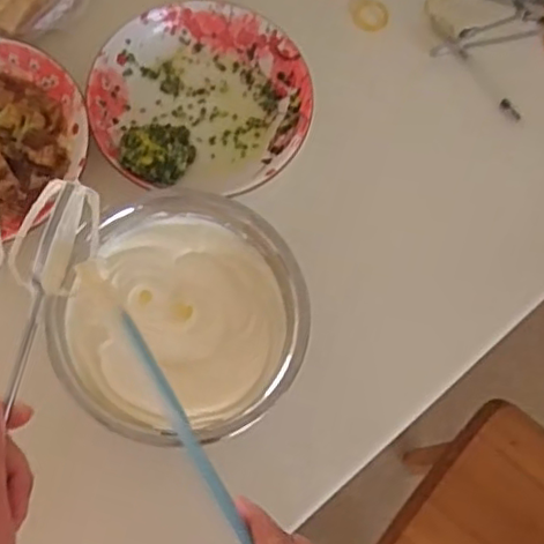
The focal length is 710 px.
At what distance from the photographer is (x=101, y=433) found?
1.862ft

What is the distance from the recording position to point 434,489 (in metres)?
0.87

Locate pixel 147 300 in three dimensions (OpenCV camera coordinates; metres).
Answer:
(-0.099, 0.023, 0.551)

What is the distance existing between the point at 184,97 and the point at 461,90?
25.6cm

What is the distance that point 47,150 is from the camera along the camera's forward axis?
617 mm

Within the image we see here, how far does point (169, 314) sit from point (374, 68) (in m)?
0.33

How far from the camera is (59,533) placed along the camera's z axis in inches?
21.57

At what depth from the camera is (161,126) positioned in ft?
2.09

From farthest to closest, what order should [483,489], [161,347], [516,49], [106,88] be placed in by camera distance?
[483,489]
[516,49]
[106,88]
[161,347]

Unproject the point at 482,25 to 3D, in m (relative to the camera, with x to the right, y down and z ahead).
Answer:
(0.194, -0.232, 0.710)

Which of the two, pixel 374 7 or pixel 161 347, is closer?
pixel 161 347

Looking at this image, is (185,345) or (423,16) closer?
(185,345)

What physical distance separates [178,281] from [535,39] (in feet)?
1.37

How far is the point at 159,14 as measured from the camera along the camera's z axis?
653 mm

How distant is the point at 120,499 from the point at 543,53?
1.836ft

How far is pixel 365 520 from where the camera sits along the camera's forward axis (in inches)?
48.53

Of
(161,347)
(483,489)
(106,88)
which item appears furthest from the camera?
(483,489)

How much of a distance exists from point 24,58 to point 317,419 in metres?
0.41

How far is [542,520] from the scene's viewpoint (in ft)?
2.90

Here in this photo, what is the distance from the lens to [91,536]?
553mm

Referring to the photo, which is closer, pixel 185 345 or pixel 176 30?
pixel 185 345

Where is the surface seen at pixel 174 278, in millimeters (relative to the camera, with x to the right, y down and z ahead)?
(-79, 6, 567)

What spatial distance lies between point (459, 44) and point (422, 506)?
0.52m
